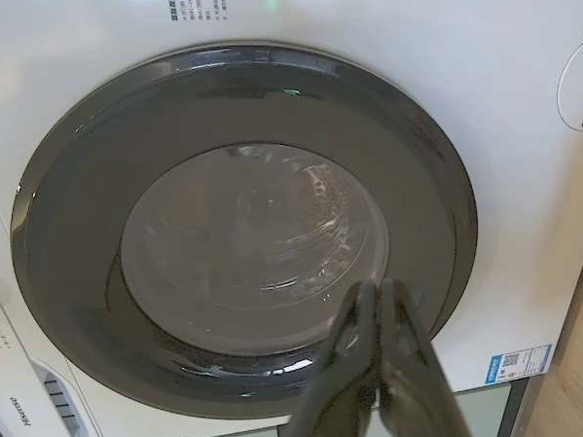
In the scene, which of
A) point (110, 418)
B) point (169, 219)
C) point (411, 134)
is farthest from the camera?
point (110, 418)

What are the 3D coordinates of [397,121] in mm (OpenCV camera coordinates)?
(100, -93, 451)

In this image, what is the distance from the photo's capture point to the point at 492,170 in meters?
0.53

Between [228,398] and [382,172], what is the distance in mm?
356

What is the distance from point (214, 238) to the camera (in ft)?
1.86

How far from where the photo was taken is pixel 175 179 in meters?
0.51

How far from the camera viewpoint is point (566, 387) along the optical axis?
0.74 m

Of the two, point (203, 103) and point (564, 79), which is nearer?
point (203, 103)

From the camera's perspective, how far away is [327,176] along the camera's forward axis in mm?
533

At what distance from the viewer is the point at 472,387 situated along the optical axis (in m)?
0.74

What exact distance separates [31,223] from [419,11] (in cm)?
41.4

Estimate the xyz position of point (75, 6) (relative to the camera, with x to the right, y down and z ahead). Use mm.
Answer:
(-178, -176, 427)

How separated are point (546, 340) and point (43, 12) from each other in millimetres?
754

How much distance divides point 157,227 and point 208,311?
0.13 m

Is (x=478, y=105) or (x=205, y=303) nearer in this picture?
(x=478, y=105)

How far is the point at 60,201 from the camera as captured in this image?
482 millimetres

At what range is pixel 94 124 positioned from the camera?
440 mm

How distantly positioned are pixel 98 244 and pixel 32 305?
0.09 meters

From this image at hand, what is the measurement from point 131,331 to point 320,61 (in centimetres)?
37.0

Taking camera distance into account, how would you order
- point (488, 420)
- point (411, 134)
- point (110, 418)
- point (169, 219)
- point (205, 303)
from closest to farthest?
point (411, 134), point (169, 219), point (205, 303), point (110, 418), point (488, 420)

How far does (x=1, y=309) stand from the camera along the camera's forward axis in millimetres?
568

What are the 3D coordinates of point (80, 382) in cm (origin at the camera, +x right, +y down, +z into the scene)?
(-25.5, 20.1, 63.4)
